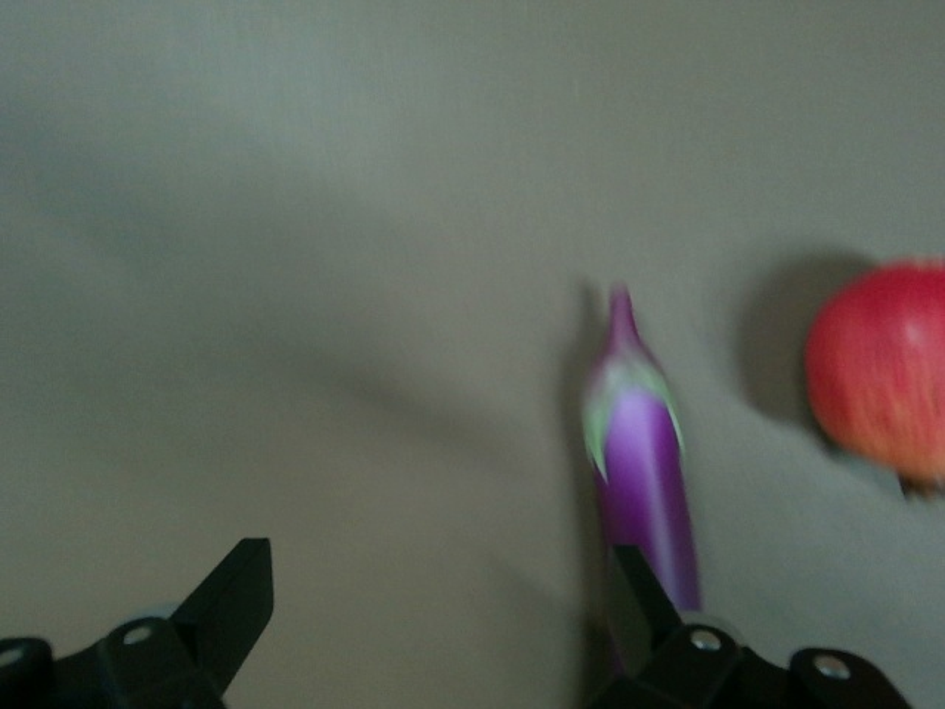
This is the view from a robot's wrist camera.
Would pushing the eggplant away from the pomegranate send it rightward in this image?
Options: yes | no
no
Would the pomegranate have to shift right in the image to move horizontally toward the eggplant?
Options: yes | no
no
